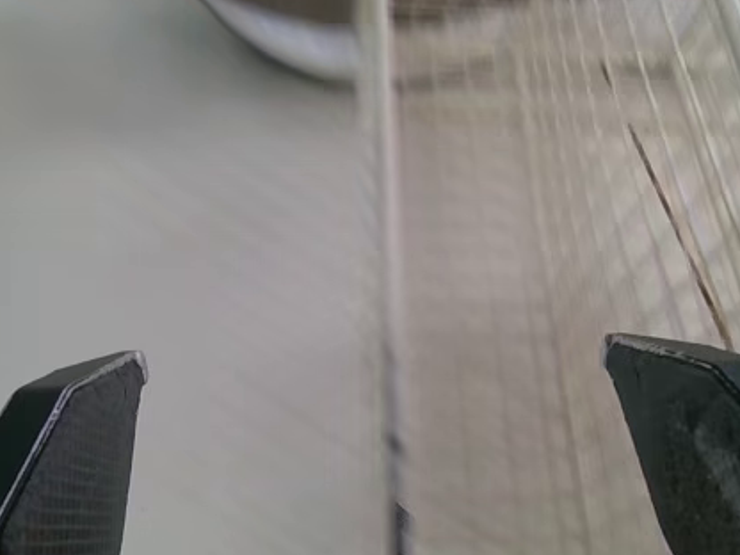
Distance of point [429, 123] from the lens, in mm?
Roughly 315 millimeters from the viewpoint.
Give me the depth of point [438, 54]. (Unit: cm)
Looks like 30.2 centimeters.
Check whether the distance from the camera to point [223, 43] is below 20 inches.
yes
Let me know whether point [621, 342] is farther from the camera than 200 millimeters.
no
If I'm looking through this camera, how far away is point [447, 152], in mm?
Close to 310 millimeters.
